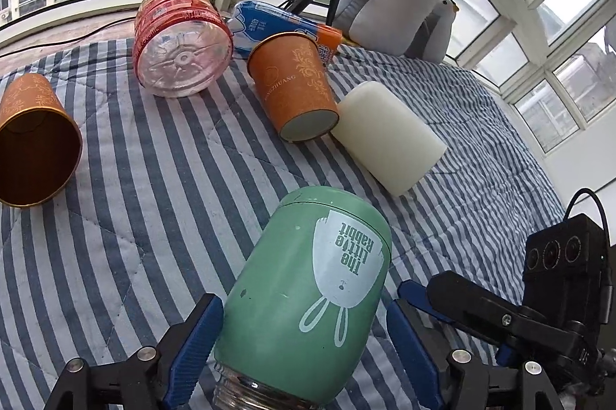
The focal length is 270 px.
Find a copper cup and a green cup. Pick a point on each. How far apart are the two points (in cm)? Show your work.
Copper cup: pixel (286, 69), depth ≈ 19.5 cm
Green cup: pixel (300, 306), depth ≈ 10.2 cm
Difference in the image plane ≈ 15.9 cm
Depth difference = 19.5 − 10.2 = 9.3 cm
Straight-line distance = √(difference in the image plane² + depth difference²) = √(15.9² + 9.3²) = 18.4 cm
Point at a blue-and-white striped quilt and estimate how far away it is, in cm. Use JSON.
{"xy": [175, 190], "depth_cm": 17.3}
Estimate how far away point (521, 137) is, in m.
0.561
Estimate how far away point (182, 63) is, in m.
0.176
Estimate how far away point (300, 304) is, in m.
0.102
